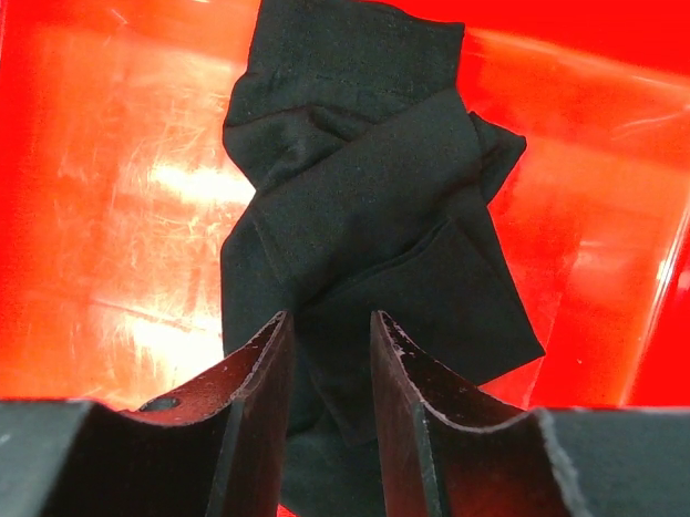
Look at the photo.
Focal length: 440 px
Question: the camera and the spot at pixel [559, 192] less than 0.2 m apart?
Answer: yes

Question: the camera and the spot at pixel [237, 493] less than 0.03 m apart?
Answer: no

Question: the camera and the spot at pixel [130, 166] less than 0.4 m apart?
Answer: yes

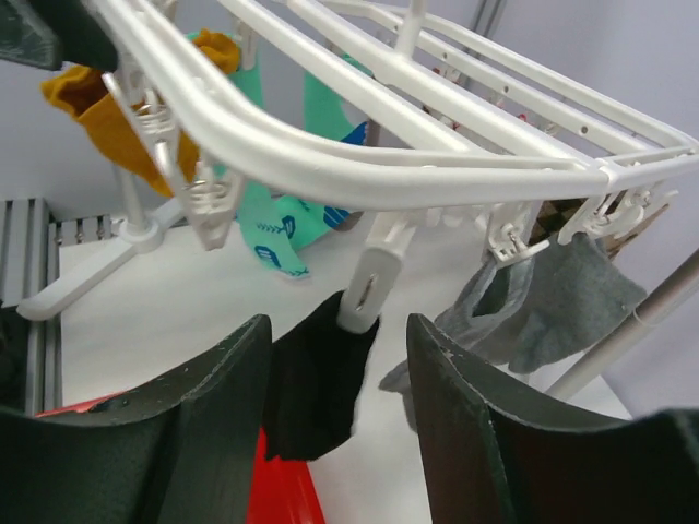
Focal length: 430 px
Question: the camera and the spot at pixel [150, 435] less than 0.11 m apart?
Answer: yes

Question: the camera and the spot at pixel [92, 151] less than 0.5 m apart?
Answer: no

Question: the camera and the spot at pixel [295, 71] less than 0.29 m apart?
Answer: no

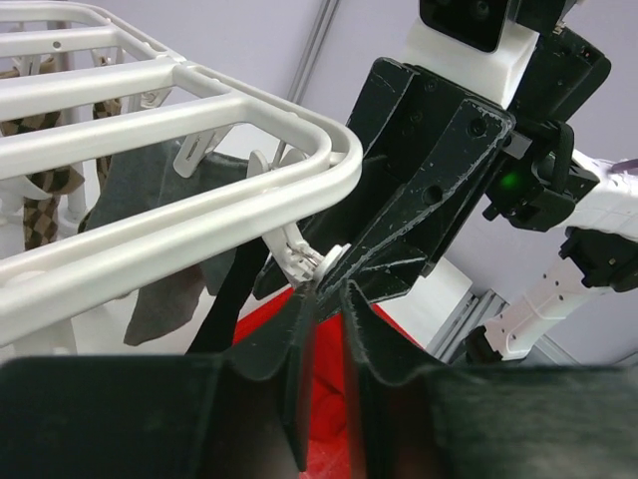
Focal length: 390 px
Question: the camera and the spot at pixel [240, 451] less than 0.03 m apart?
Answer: no

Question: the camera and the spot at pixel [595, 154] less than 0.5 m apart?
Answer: no

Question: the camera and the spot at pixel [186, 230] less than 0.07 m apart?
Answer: no

